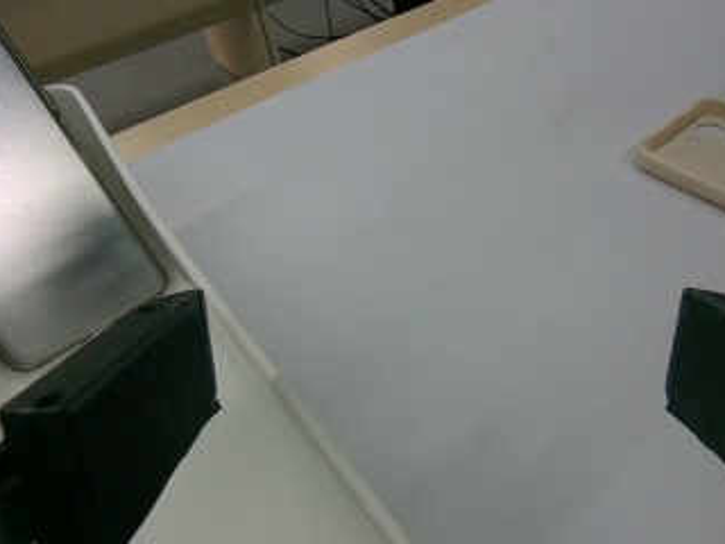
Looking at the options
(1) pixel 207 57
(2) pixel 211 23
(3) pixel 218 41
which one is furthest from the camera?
(1) pixel 207 57

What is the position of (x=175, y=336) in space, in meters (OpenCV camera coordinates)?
(-0.030, 0.011, 0.082)

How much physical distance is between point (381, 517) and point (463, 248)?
141mm

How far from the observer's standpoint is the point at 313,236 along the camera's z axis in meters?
0.28

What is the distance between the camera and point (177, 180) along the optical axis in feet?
1.13

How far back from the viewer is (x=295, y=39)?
6.930 feet

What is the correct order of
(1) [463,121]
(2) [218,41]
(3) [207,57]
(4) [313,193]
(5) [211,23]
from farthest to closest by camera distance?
1. (3) [207,57]
2. (2) [218,41]
3. (5) [211,23]
4. (1) [463,121]
5. (4) [313,193]

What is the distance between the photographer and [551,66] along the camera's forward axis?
1.253 feet

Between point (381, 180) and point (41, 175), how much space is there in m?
0.18

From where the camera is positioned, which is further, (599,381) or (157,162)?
(157,162)

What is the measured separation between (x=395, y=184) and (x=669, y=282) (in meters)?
0.16

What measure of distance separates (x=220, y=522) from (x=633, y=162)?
29.0 centimetres

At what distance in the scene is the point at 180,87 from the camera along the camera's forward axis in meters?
2.06

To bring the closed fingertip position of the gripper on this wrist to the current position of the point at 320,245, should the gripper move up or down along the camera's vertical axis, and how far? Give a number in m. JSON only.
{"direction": "up", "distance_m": 0.022}

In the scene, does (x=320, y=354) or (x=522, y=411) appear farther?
(x=320, y=354)

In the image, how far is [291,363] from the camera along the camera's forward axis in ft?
0.75

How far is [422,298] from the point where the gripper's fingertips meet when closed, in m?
0.13

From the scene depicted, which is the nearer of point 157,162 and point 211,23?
point 157,162

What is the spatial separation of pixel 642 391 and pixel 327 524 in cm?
13.4

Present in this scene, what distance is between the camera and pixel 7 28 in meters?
1.31

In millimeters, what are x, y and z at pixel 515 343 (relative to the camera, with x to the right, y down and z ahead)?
(69, 32, 216)

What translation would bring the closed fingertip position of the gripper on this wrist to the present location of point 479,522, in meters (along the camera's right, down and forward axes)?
(0.023, 0.080, 0.057)

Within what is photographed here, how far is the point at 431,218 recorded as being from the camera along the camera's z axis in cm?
28.1

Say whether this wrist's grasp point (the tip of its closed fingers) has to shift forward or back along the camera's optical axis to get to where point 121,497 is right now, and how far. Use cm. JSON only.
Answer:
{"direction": "back", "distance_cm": 4.3}

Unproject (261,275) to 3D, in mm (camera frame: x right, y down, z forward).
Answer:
(-54, 2, 270)

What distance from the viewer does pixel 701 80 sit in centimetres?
33.5

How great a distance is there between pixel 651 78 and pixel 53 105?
0.38 m
